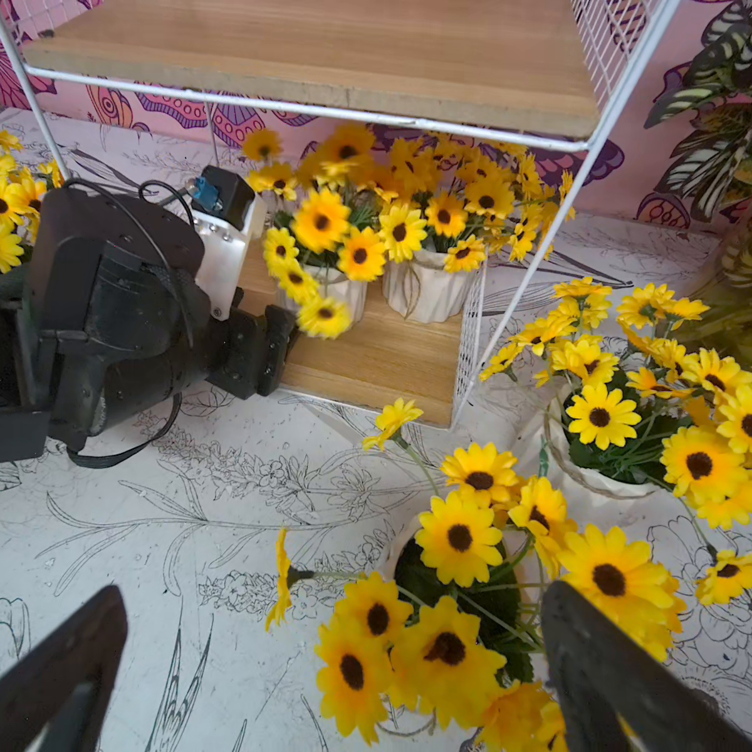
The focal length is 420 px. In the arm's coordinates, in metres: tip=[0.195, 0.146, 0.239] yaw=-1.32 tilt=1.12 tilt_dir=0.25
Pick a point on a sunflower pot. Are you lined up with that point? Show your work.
Sunflower pot: at (425, 293)
Where the gripper would land if lowered straight down: (339, 653)
Offset right in the image ≈ 0.083 m
Offset up in the image ≈ 0.284 m
Image right, in the arm's axes = (cos(yaw), sin(yaw)) = (cos(-1.32), sin(-1.32)) = (0.248, -0.969)
Image up, in the arm's axes = (-sin(yaw), cos(yaw)) = (0.969, 0.248)
Move = offset right × image right + offset up × image up = 0.083 × (0.248, -0.969) + 0.284 × (0.969, 0.248) = (0.296, -0.010) m
New position = tip + move = (0.195, 0.146) + (0.296, -0.010) = (0.491, 0.136) m
Length of the move = √(0.296² + (-0.010)²) = 0.296 m
Lined up (within 0.02 m)? 0.296 ≥ 0.02, so no
